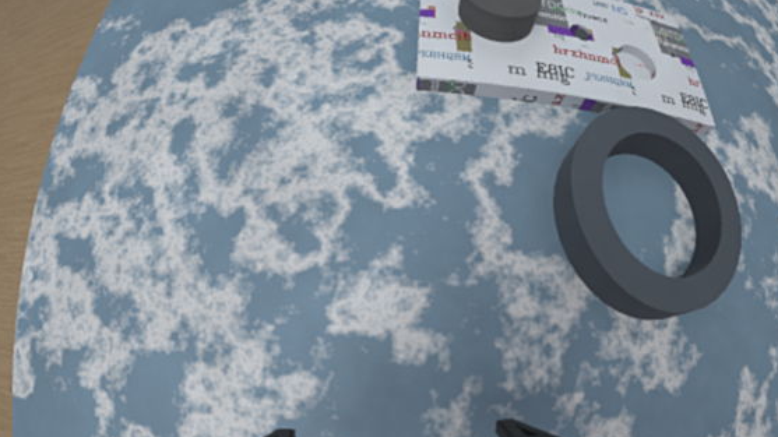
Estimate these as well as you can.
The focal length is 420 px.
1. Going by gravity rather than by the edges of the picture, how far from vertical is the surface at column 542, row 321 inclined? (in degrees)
About 90 degrees.
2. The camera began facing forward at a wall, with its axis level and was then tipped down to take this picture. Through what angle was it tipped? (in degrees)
About 70 degrees.
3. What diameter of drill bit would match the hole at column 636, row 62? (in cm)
About 3 cm.
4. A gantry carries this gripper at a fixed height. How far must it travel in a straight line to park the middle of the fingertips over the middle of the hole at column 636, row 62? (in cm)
About 24 cm.
